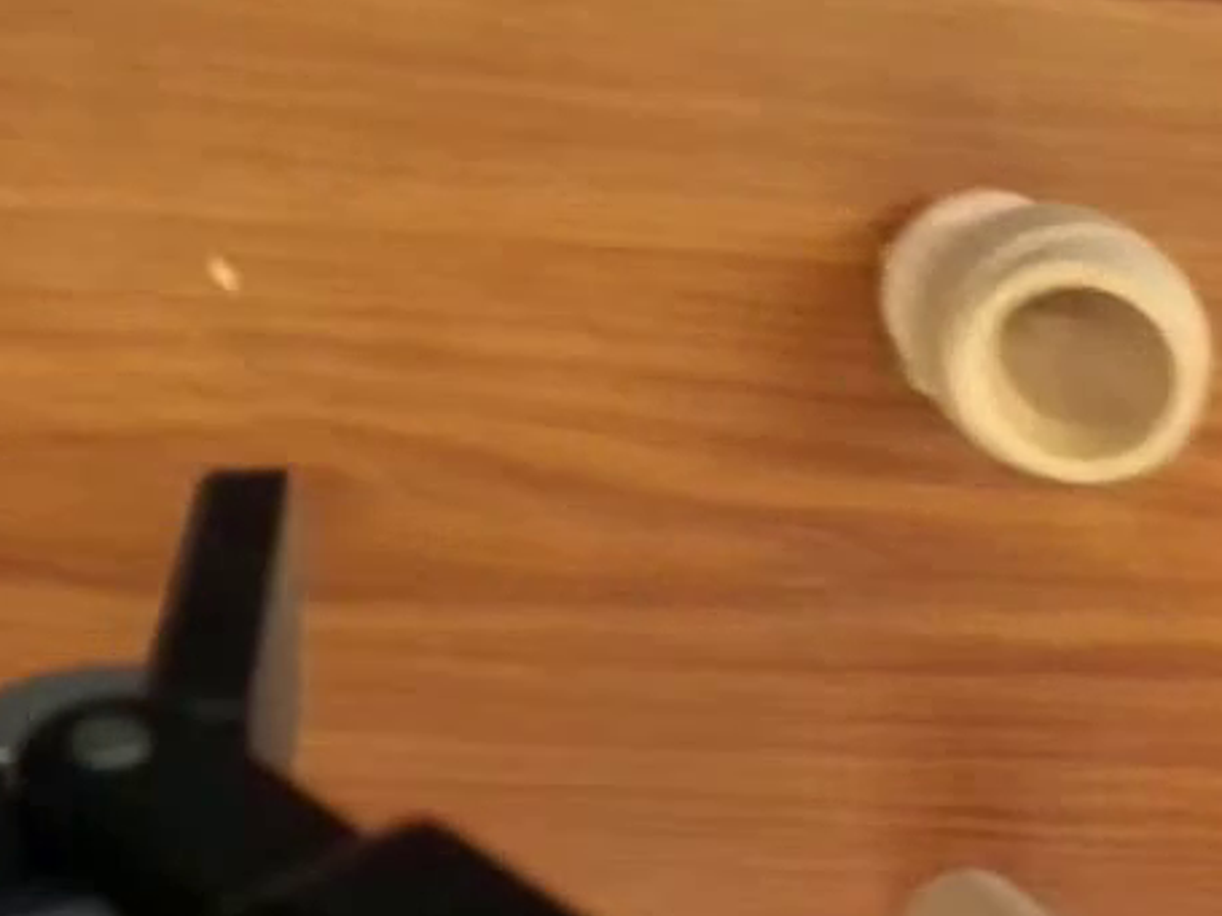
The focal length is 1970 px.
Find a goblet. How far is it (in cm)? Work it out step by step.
Position in the image: (933, 269)
Edges: (1015, 471), (1070, 206)
Size in pixels = sqrt((1070 - 1015)**2 + (471 - 206)**2) = 271 px
True size ~ 5.1 cm
Depth = focal length * true size / size in pixels = 1970 * 5.1 / 271 = 37.1 cm
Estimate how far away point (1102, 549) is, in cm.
43.6
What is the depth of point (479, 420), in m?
0.424
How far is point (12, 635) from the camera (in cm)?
43.0
